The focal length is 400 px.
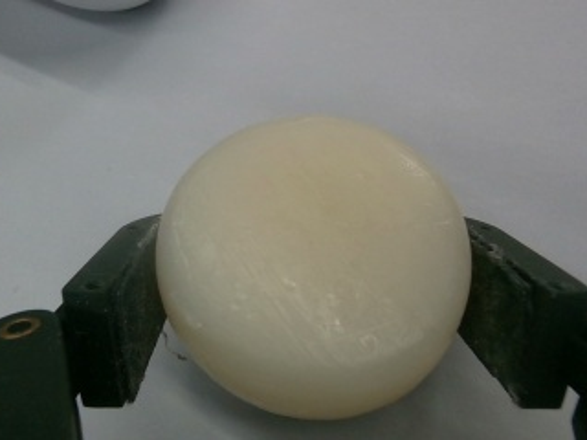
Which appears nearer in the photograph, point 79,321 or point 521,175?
point 79,321

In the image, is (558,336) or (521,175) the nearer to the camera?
(558,336)

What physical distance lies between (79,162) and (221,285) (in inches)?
4.01

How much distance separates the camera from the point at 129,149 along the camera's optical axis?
143mm

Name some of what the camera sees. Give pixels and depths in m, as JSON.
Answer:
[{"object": "round cream soap bar", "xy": [312, 266], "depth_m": 0.072}]

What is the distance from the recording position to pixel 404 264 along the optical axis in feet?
0.240

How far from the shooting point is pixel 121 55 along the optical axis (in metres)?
0.168

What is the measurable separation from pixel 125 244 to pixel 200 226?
0.016m

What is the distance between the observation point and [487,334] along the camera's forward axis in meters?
0.080

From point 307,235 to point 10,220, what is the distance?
0.377 ft

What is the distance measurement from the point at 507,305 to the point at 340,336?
32mm

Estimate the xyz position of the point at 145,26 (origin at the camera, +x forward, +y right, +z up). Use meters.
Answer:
(0.177, -0.067, 0.088)

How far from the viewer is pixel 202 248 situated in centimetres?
7.4

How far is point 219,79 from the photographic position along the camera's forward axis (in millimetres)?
157

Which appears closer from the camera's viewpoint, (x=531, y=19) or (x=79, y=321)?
(x=79, y=321)

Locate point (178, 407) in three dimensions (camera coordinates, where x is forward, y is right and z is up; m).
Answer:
(0.102, -0.030, -0.049)

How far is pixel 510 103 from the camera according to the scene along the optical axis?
0.467ft

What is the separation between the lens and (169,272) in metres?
0.074
